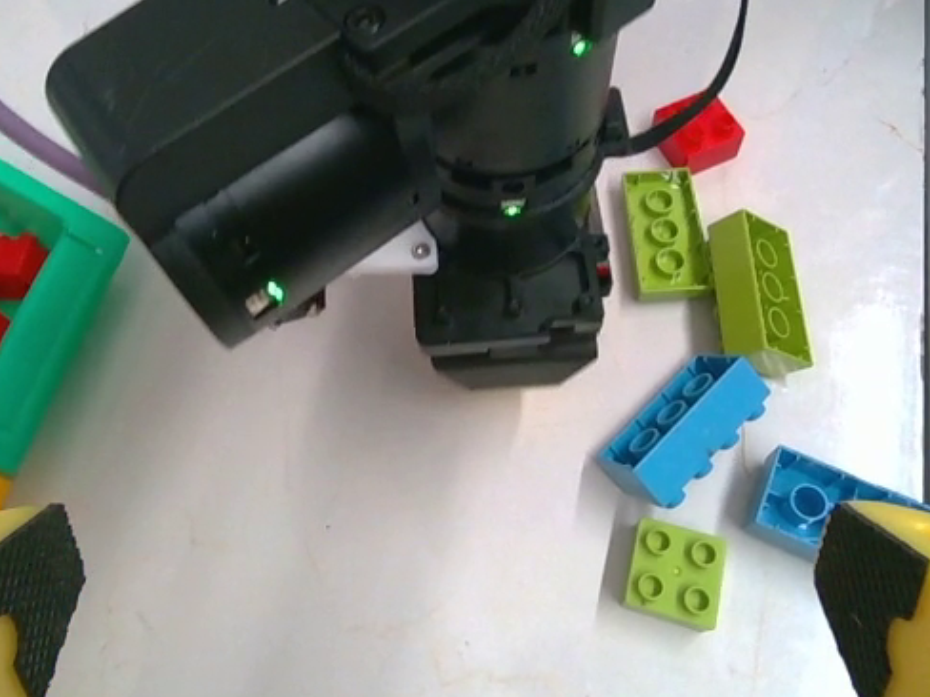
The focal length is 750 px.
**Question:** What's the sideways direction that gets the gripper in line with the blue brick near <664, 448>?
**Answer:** right

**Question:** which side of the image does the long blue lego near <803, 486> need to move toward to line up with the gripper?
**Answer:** left

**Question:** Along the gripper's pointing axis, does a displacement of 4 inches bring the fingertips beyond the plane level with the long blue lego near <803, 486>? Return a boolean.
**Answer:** false

